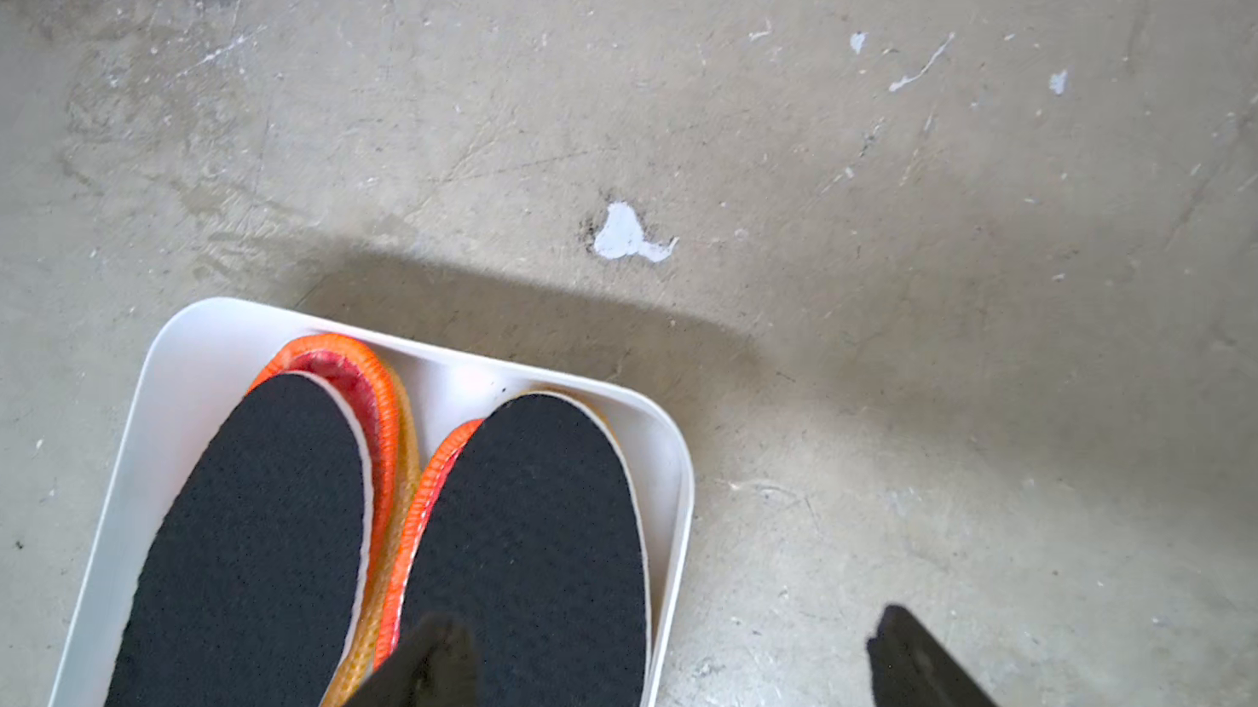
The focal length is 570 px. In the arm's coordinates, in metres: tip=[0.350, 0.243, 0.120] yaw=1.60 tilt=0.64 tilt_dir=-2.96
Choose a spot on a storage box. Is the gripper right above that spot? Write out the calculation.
Storage box: pixel (203, 337)
Spot straight below the gripper: (700, 526)
Offset right in the image ≈ -0.165 m
Offset up in the image ≈ 0.059 m
Image right, in the arm's axes = (cos(yaw), sin(yaw)) = (cos(1.60), sin(1.60)) = (-0.029, 1.000)
Image up, in the arm's axes = (-sin(yaw), cos(yaw)) = (-1.000, -0.029)
Move = offset right * image right + offset up * image up = -0.165 * (-0.029, 1.000) + 0.059 * (-1.000, -0.029) = (-0.054, -0.167) m
New position = tip + move = (0.350, 0.243) + (-0.054, -0.167) = (0.296, 0.076) m
Distance to move = sqrt((-0.054)^2 + (-0.167)^2) = 0.176 m
Lined up (within 0.02 m)? 0.176 >= 0.02, so no
